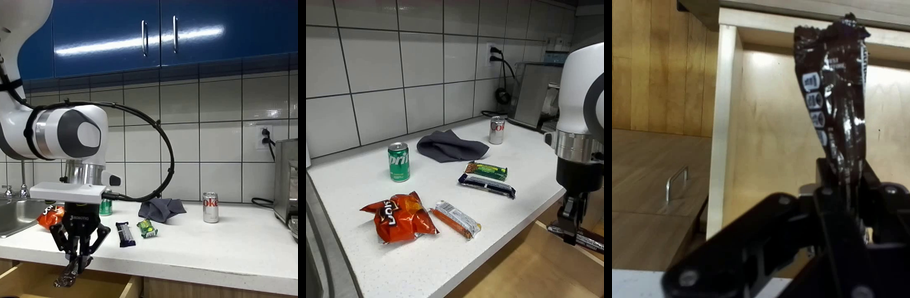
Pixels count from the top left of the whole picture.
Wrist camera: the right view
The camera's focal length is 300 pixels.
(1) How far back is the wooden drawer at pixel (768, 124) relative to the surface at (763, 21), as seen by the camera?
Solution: 0.108 meters
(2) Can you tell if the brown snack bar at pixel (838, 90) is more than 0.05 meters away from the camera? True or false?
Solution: true
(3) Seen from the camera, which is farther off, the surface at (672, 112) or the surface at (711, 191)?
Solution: the surface at (672, 112)
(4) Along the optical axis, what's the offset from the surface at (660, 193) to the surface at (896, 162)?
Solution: -0.140 meters
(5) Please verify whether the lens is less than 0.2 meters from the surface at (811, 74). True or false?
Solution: true
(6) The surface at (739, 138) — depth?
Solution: 0.342 meters
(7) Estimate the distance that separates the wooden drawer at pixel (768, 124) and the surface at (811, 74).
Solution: 0.217 meters
